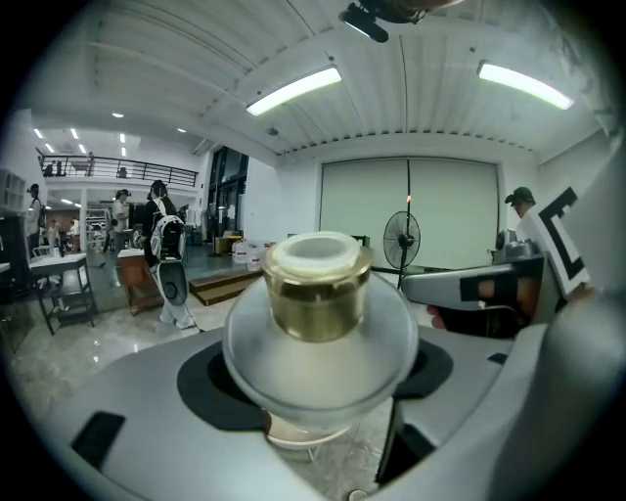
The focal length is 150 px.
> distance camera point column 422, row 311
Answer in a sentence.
The picture puts point column 422, row 311 at a depth of 1.80m.
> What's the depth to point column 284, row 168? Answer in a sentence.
Point column 284, row 168 has a depth from the camera of 3.25m.
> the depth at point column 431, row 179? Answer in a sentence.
The picture puts point column 431, row 179 at a depth of 2.01m.
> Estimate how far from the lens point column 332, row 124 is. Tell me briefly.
The camera is separated from point column 332, row 124 by 2.01m.
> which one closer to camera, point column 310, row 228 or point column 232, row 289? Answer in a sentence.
Out of point column 310, row 228 and point column 232, row 289, closest to the camera is point column 232, row 289.
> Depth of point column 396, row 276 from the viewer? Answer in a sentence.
The camera sees point column 396, row 276 at a depth of 2.41m.
